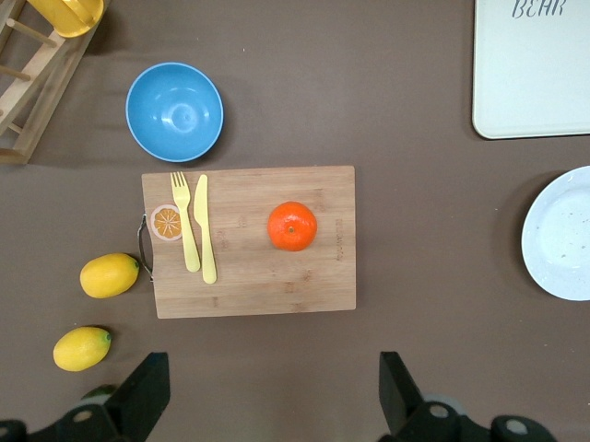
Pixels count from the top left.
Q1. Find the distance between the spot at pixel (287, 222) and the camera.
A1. 51 centimetres or so.

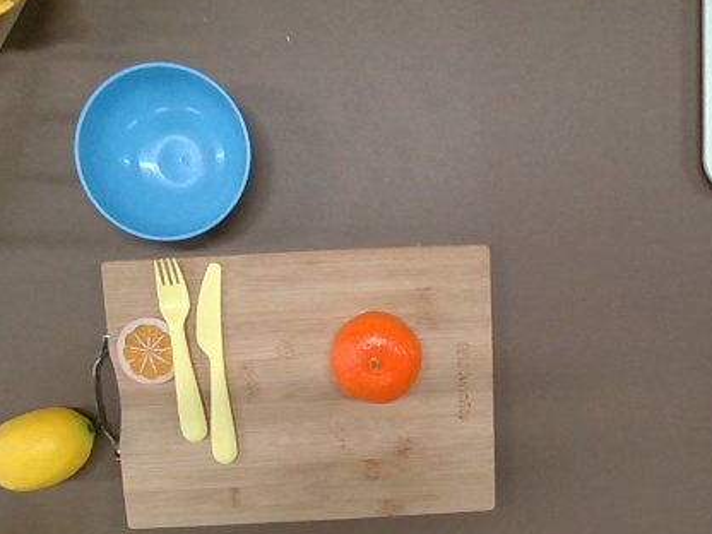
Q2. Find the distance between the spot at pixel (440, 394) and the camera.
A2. 57 centimetres or so.

